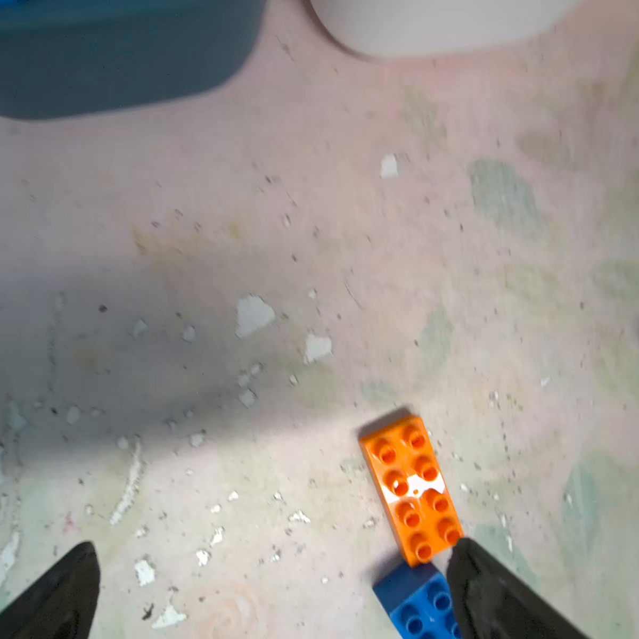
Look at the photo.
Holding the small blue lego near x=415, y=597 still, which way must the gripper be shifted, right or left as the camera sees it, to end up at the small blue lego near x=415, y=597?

right

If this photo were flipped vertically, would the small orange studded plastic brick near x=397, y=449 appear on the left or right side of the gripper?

right

